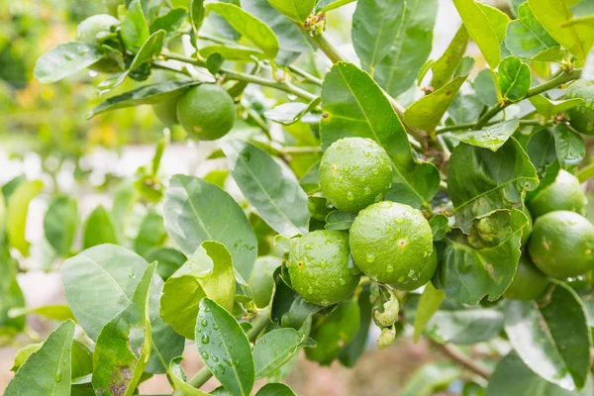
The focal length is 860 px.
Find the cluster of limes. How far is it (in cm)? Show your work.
Position in the image: (368, 235)
Edges: (346, 296), (370, 140)
Size in the image = sqrt((370 - 346)^2 + (296 - 140)^2) = 158 px
Actual size ≈ 8.4 cm
Depth = focal length * actual size / size in the image = 860 * 8.4 / 158 = 45.7 cm
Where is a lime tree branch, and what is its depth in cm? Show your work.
Position in the image: (531, 94)
Edges: (474, 127), (580, 69)
Size in the image = sqrt((580 - 474)^2 + (127 - 69)^2) = 121 px
Actual size ≈ 6.9 cm
Depth = focal length * actual size / size in the image = 860 * 6.9 / 121 = 49.0 cm
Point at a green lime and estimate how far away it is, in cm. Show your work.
Position in the image: (391, 243)
Edges: (359, 212), (422, 273)
Size in the image = sqrt((422 - 359)^2 + (273 - 212)^2) = 88 px
Actual size ≈ 4.6 cm
Depth = focal length * actual size / size in the image = 860 * 4.6 / 88 = 45.0 cm
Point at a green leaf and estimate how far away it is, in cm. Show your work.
Position in the image: (374, 124)
Edges: (328, 73), (431, 198)
Size in the image = sqrt((431 - 328)^2 + (198 - 73)^2) = 162 px
Actual size ≈ 9.1 cm
Depth = focal length * actual size / size in the image = 860 * 9.1 / 162 = 48.3 cm
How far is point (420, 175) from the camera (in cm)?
49.6
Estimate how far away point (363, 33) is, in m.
0.550
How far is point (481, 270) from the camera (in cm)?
47.9
